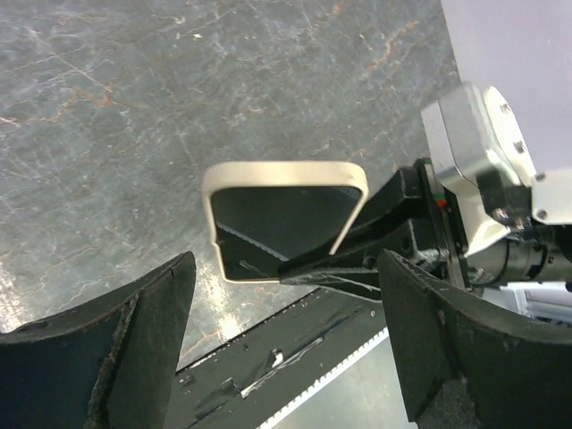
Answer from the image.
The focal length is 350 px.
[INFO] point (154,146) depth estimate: 15.0 in
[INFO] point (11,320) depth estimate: 12.3 in
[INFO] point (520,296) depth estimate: 29.5 in
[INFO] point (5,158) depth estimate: 12.4 in
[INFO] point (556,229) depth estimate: 7.5 in
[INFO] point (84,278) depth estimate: 13.5 in
